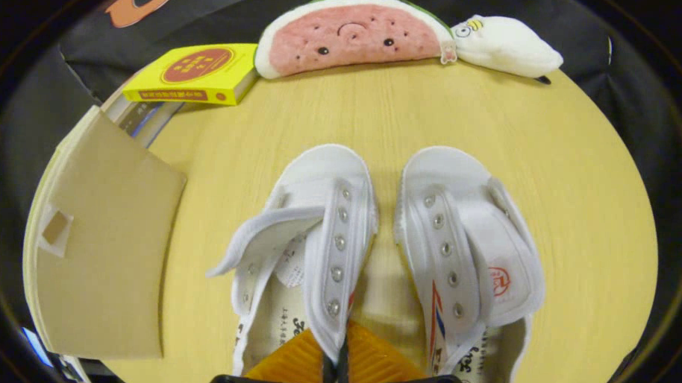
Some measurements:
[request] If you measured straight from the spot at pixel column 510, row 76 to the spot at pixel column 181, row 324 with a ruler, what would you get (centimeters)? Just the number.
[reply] 63.3
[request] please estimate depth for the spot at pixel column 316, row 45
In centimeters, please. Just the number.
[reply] 27.3
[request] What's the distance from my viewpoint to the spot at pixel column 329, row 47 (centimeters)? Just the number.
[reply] 27.6
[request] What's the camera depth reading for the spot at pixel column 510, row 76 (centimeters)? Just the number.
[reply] 30.3
